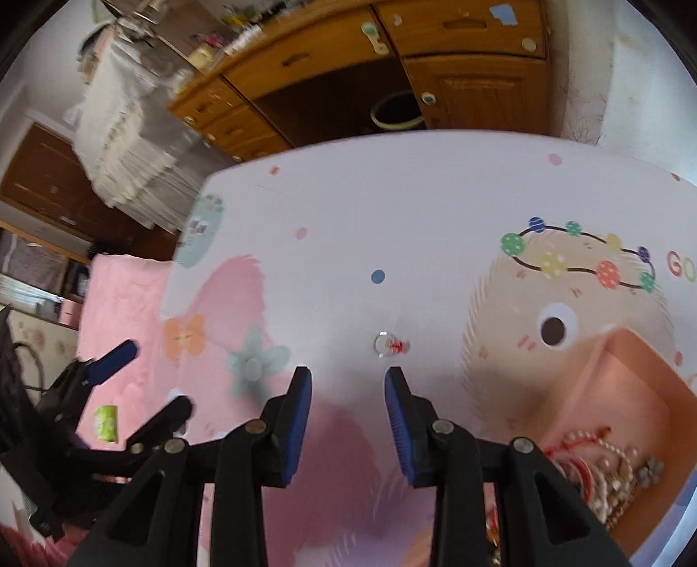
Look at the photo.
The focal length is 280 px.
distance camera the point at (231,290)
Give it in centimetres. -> 27.4 centimetres
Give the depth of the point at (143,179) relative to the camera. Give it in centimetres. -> 108.2 centimetres
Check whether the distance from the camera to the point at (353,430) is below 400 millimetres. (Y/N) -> Y
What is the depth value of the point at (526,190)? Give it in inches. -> 6.7 inches
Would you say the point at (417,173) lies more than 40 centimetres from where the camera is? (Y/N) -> N
